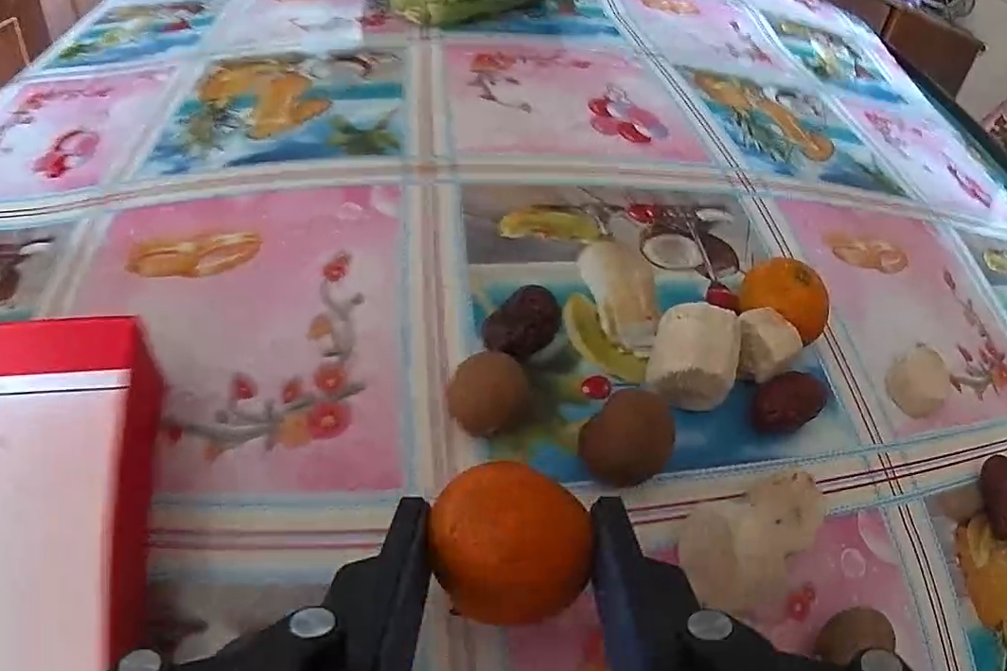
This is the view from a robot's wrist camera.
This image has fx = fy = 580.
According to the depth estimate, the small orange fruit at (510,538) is 99 millimeters from the camera.
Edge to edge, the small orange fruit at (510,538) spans 30 millimeters.
